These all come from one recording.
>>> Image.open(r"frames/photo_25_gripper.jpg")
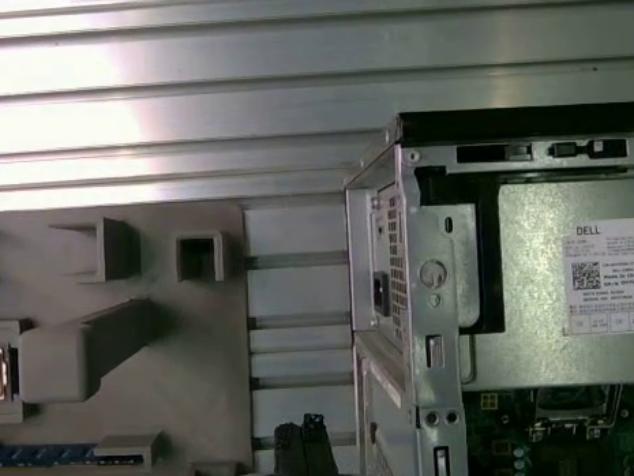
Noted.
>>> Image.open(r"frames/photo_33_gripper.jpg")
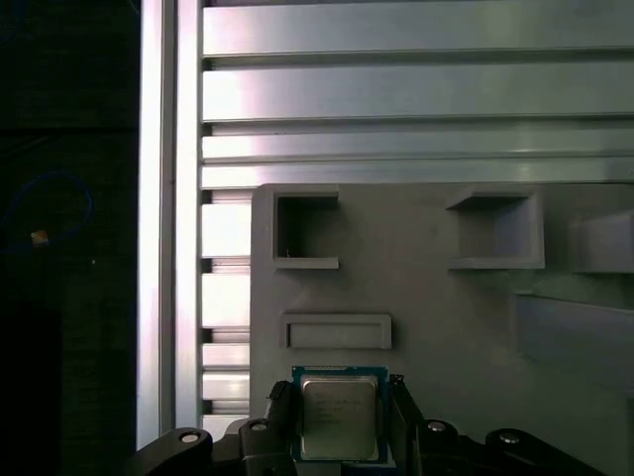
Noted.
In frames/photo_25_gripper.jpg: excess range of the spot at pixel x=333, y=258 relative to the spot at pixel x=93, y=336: 13.8 centimetres.
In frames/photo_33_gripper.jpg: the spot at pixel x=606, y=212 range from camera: 21.6 centimetres.
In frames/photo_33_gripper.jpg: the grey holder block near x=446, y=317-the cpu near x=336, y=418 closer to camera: The cpu.
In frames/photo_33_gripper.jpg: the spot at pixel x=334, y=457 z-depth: 14.8 centimetres.
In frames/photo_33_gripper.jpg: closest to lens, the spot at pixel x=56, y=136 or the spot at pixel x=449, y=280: The spot at pixel x=449, y=280.
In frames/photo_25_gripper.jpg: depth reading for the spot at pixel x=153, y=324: 34.7 centimetres.
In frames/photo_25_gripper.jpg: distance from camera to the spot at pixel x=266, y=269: 35.7 centimetres.
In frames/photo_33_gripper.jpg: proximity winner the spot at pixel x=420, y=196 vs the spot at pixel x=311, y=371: The spot at pixel x=311, y=371.
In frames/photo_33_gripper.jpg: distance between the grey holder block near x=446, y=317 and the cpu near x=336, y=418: 9.4 centimetres.
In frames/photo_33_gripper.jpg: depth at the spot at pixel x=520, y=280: 21.4 centimetres.
